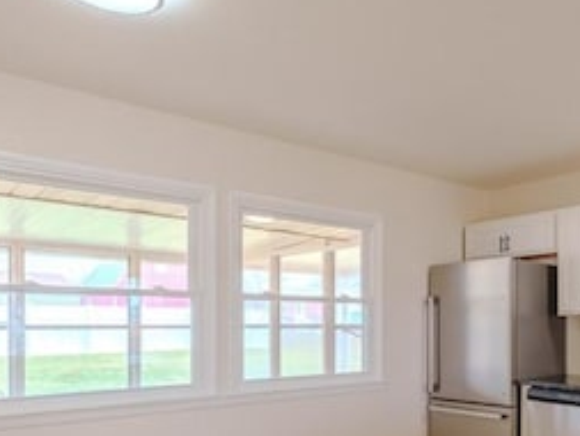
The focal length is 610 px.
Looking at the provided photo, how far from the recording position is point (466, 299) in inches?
170

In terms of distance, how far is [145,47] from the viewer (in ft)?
9.83

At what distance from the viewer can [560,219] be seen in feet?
13.6

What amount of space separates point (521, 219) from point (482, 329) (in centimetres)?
95

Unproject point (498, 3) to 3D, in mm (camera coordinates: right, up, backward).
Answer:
(781, 786, -2258)

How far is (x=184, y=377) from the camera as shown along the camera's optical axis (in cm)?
372

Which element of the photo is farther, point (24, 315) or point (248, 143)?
point (248, 143)

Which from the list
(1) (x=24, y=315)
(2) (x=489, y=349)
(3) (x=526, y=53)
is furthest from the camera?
(2) (x=489, y=349)

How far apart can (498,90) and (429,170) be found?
5.43 ft

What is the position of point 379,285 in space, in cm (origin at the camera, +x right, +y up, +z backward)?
(68, -50, -444)

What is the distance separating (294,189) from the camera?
4223mm

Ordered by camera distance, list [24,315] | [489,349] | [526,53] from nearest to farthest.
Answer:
[526,53]
[24,315]
[489,349]

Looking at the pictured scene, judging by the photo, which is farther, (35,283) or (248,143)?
(248,143)

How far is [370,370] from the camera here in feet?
14.4

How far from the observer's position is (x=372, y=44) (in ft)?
8.94

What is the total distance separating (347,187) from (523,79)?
1.77 metres

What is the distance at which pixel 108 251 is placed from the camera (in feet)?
12.0

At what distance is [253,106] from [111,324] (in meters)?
1.41

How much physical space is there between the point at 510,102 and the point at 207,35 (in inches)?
59.9

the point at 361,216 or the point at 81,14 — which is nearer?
the point at 81,14

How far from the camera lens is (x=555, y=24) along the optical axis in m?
2.35

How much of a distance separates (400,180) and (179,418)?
233 cm

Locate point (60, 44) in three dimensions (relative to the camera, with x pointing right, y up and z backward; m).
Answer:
(-0.90, 0.70, -3.06)
